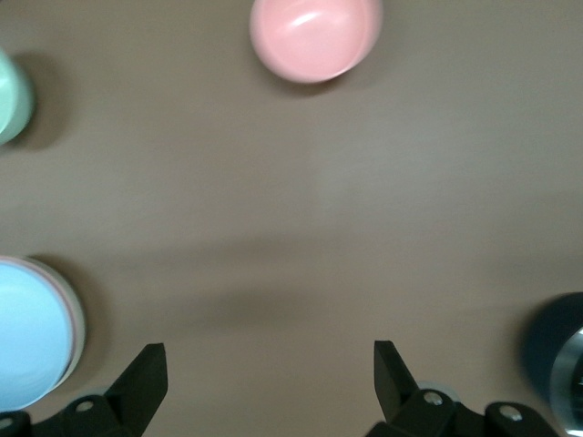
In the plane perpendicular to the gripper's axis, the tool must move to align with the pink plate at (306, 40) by 29mm right and 243mm up.
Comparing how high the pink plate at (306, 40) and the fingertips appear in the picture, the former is higher.
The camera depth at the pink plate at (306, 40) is 418mm.
